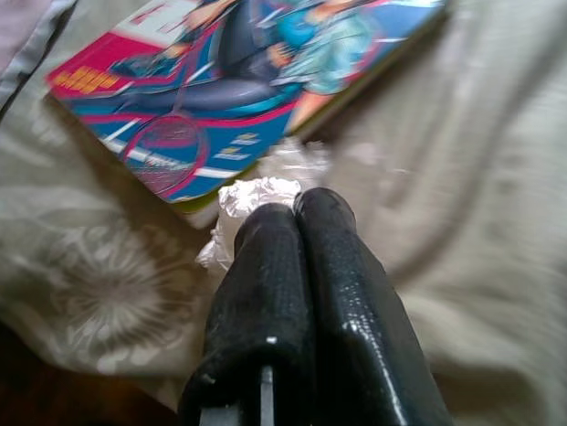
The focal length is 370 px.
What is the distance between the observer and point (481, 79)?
0.192 meters

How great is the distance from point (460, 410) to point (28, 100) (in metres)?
0.268

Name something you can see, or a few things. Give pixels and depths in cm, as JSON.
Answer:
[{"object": "small crumpled white wad", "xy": [252, 198], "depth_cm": 12.5}]

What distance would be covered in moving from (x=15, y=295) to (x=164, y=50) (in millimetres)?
158

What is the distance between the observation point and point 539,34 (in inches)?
7.87

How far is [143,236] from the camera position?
180 mm

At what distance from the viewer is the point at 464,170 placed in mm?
173

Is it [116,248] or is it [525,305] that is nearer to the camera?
[525,305]

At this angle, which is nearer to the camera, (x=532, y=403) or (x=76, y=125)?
(x=532, y=403)

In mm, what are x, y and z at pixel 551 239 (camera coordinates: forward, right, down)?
(151, 111, 11)

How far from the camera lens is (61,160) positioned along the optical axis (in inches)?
7.74

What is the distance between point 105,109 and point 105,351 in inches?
4.87

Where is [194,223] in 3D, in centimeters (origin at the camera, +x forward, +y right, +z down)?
(15.7, -3.9, 0.5)

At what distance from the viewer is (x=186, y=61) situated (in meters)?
0.201

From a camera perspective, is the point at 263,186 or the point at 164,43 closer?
the point at 263,186

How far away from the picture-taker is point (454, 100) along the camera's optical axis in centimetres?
18.9

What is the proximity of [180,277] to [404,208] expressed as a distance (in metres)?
0.109

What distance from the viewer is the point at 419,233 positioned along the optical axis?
0.162 m
